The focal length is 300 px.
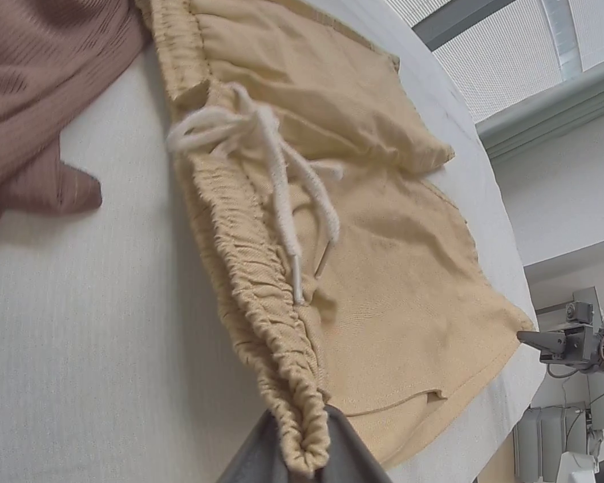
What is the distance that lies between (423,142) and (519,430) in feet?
7.682

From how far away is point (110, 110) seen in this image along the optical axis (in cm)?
12.9

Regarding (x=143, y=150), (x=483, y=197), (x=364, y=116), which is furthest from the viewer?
(x=483, y=197)

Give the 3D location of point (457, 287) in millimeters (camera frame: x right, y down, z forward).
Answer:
(201, 57, 353)

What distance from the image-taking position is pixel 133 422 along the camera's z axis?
9.4cm

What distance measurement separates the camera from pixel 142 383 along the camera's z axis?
0.336ft

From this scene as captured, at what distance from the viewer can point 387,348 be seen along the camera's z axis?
207 millimetres

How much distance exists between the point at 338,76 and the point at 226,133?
201 millimetres

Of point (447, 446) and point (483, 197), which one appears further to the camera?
point (483, 197)

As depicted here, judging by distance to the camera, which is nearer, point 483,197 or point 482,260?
point 482,260

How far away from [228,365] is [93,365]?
61 mm

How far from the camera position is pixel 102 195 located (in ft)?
0.379

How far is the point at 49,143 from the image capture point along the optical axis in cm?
8.9

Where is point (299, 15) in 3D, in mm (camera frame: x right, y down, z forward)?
(-1, -266, 299)

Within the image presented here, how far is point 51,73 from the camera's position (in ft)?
0.296

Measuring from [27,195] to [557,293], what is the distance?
280.3 centimetres

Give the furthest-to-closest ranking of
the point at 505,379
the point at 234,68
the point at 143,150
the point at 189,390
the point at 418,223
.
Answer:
1. the point at 505,379
2. the point at 418,223
3. the point at 234,68
4. the point at 143,150
5. the point at 189,390

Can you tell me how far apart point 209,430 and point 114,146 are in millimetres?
141

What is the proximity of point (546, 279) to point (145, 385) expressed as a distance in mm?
2656

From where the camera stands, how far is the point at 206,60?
160mm

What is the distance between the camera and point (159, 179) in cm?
13.8

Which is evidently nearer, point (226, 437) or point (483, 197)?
point (226, 437)

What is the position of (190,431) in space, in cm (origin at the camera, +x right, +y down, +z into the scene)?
(-4.8, 8.1, 10.8)
